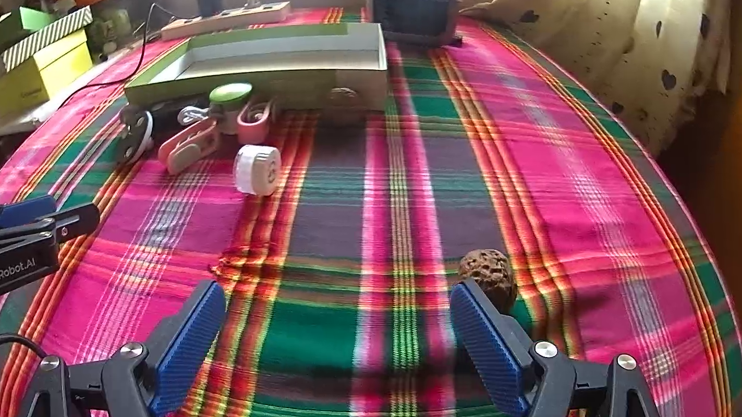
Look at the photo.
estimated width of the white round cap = 27 mm
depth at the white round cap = 163 mm
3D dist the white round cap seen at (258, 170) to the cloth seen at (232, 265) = 50 mm
